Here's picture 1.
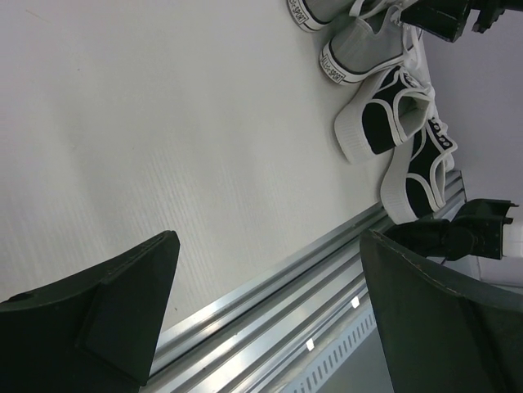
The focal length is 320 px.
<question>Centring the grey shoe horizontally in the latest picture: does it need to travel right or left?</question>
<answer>left</answer>
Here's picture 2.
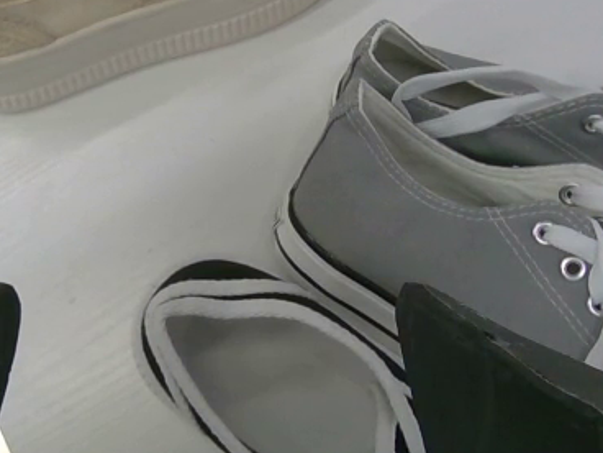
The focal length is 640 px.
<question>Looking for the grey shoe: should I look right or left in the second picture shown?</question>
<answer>right</answer>
